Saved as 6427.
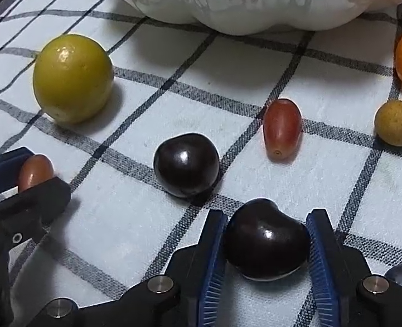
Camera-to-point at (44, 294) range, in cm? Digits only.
13.9
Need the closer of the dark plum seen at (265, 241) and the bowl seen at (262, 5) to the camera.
dark plum
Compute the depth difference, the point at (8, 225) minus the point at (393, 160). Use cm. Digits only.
-2.1
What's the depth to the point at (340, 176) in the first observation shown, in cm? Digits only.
14.3
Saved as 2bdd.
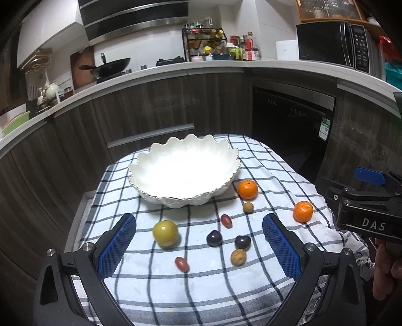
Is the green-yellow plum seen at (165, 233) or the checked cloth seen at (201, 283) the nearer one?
checked cloth
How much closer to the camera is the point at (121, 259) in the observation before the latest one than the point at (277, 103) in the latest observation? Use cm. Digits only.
52.8
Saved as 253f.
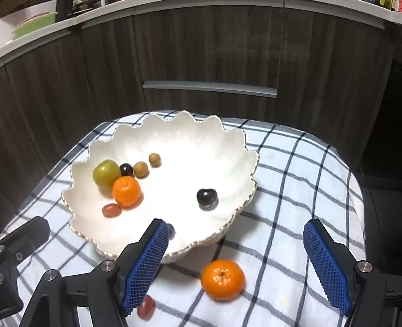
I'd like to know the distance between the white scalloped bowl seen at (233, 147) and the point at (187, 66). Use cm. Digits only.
59.7
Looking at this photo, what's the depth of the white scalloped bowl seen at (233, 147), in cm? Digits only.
34.1
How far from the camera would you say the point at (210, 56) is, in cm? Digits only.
75.1
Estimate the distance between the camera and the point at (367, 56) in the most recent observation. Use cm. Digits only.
51.8
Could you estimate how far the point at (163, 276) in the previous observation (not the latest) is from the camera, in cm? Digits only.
20.6
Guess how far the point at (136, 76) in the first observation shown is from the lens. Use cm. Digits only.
20.5
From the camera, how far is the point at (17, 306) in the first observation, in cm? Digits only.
13.8
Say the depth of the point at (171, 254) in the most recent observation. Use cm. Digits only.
19.1
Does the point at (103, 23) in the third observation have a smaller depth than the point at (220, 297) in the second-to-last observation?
No
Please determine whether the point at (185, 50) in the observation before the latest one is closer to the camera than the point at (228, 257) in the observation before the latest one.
No
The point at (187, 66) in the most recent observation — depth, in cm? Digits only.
80.8
